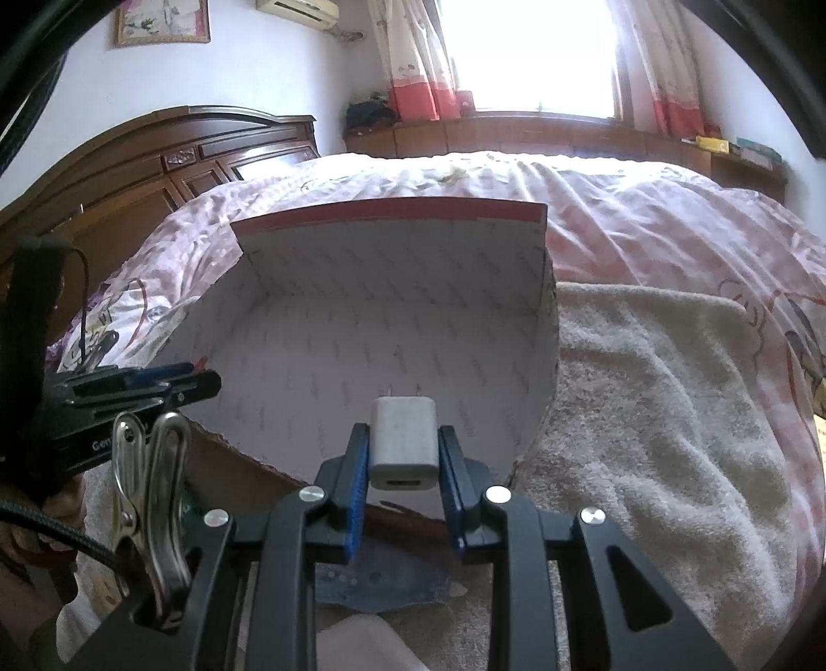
Q: How wide should I open the fingers to get around the white charger, in centimetres? Leave out the unit.
A: 2.3
Q: How long is the white charger, as best you can tell, in centimetres? Leave out the unit.
A: 3.4
Q: Which of these two is further from the camera: the white charger, the box seen at [342, 306]?
A: box
